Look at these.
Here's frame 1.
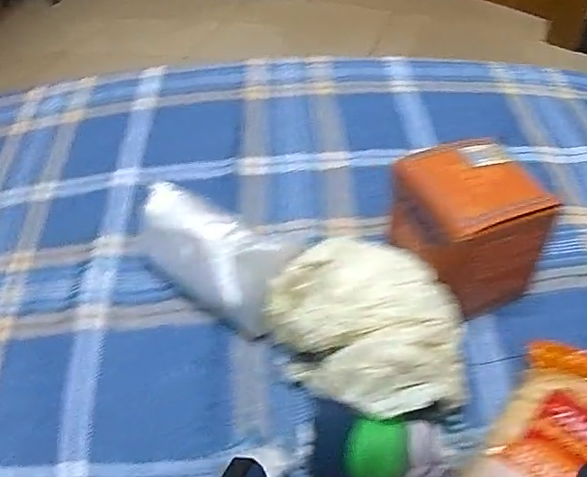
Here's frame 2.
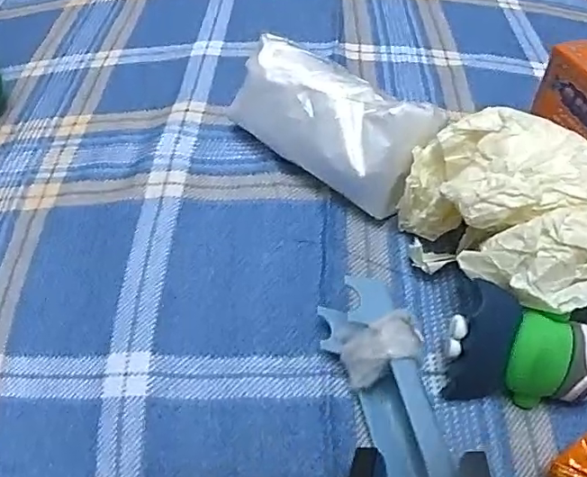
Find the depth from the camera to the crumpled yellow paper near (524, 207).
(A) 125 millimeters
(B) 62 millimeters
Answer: A
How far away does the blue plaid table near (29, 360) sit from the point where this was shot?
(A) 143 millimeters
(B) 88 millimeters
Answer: A
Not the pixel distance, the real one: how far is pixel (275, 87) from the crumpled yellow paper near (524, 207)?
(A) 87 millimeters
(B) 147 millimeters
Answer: A
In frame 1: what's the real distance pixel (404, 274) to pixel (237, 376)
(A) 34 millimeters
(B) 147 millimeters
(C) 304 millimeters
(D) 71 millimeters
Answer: D
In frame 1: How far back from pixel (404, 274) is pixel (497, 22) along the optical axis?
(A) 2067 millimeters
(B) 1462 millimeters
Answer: B
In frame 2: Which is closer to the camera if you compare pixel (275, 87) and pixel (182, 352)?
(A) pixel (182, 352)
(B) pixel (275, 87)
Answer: A
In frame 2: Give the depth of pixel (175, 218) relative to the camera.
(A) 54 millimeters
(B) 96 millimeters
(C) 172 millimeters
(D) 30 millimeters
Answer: C
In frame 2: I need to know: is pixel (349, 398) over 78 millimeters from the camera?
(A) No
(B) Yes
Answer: B
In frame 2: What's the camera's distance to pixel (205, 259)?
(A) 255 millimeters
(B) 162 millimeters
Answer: B
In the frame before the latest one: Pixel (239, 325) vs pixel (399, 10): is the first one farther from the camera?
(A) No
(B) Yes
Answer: A
